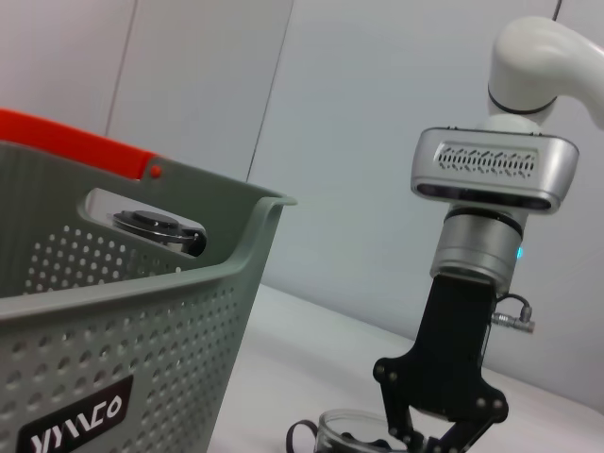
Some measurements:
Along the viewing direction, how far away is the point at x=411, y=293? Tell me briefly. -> The depth of the point at x=411, y=293 is 0.859 meters.
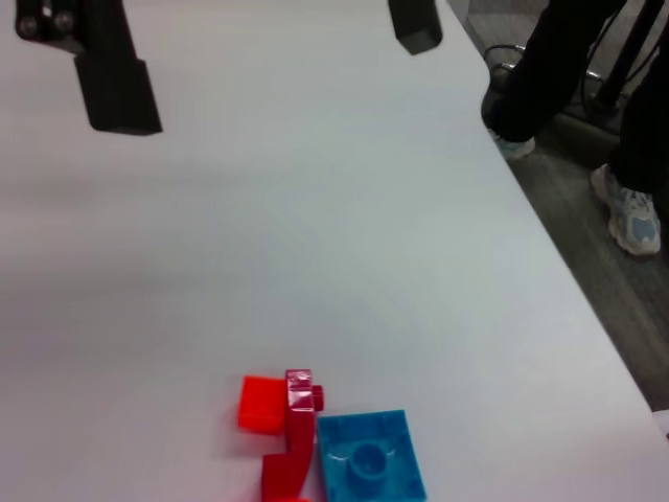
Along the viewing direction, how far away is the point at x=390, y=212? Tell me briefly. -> The depth of the point at x=390, y=212 is 0.305 meters.
